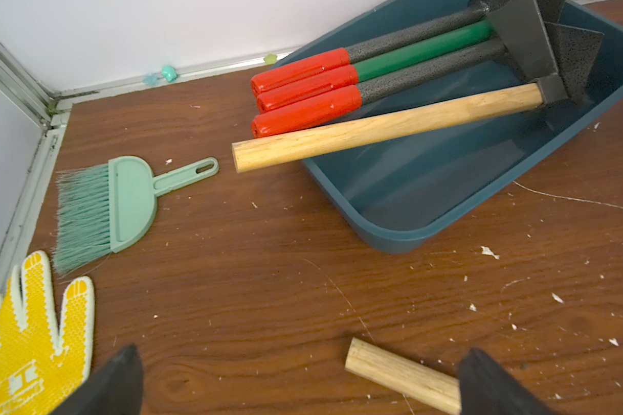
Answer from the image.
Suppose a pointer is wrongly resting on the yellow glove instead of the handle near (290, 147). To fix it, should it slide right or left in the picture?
right

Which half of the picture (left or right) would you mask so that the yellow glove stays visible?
right

